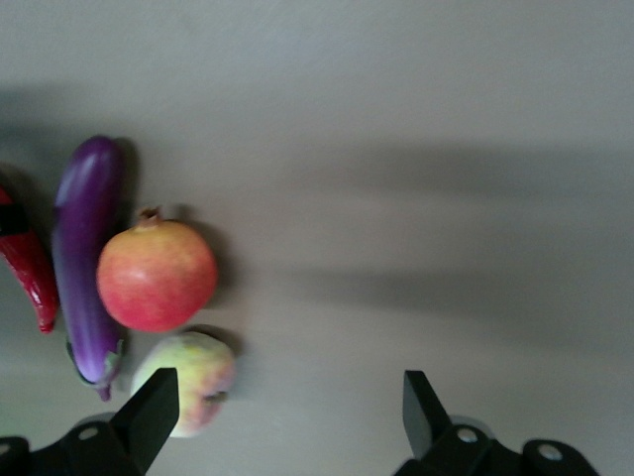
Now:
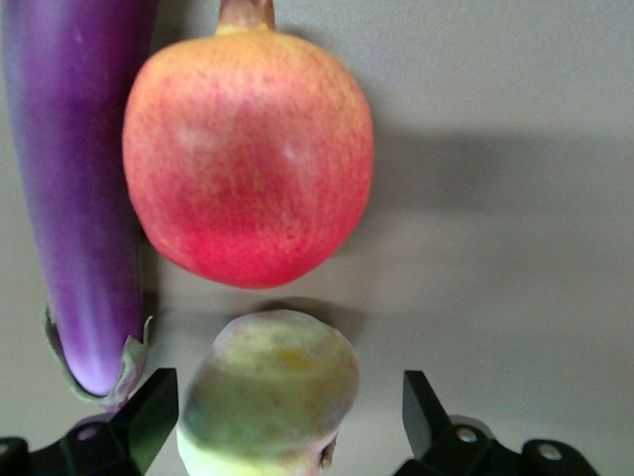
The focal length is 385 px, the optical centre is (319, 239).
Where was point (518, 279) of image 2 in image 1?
[316, 324]
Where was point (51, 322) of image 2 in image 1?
[69, 343]
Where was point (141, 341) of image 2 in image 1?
[115, 353]
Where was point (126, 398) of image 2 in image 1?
[108, 385]
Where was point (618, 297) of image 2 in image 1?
[372, 335]
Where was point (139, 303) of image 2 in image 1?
[114, 332]
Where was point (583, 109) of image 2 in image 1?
[327, 243]
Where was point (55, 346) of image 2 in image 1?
[71, 355]
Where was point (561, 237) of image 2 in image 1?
[333, 303]
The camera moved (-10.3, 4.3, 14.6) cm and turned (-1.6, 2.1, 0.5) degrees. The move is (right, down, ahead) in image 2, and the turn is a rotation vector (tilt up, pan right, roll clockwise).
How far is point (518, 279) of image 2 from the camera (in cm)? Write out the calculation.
Same point in image 1: (316, 324)
Lens distortion: small
With the camera's turn undone = (316, 324) rotated by (1.6, -2.1, -0.5) degrees = (303, 313)
Shift in x = 303 - 518 = -215 px
Pixels from centre = 303 - 319 = -16 px
Depth = (focal length * move right - pixels from centre * move ahead) / shift = (385 * (-10.3) - (-16) * 14.6) / (-215) = (-3965.5 - (-233.6)) / (-215) = -3731.9 / (-215) = 17.4 cm
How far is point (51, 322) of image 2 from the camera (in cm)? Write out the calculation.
Same point in image 1: (69, 343)
Lens distortion: small
With the camera's turn undone = (69, 343) rotated by (1.6, -2.1, -0.5) degrees = (51, 336)
Shift in y = 336 - 322 = 14 px
Pixels from centre = 336 - 239 = 97 px
Depth = (focal length * move down - pixels from centre * move ahead) / shift = (385 * 4.3 - 97 * 14.6) / 14 = (1655.5 - 1416.2) / 14 = 239.3 / 14 = 17.1 cm
